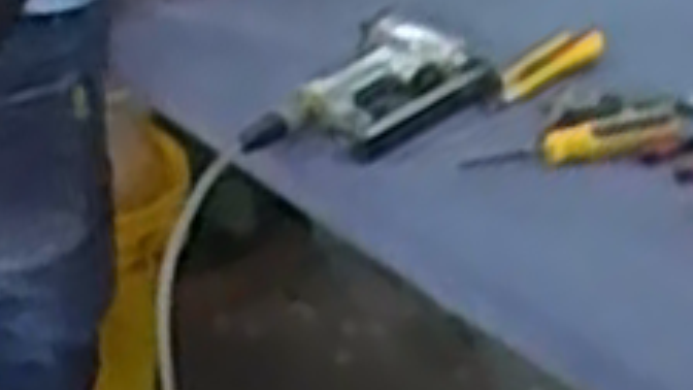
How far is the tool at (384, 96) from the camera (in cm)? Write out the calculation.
Opposite edges: (242, 154), (462, 39)
Real size across the line of sight ≈ 19.7 cm
Size in pixels = √((462 − 242)² + (154 − 39)²) = 248 px
Focal length ≈ 2040 px
Distance = focal length × real size / size in pixels = 2040 × 19.7 / 248 = 162.0 cm
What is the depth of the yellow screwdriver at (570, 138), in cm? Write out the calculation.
Opposite edges: (465, 168), (692, 112)
Real size across the line of sight ≈ 19.0 cm
Size in pixels = √((692 − 465)² + (168 − 112)²) = 234 px
Distance = focal length × real size / size in pixels = 2040 × 19.0 / 234 = 165.6 cm
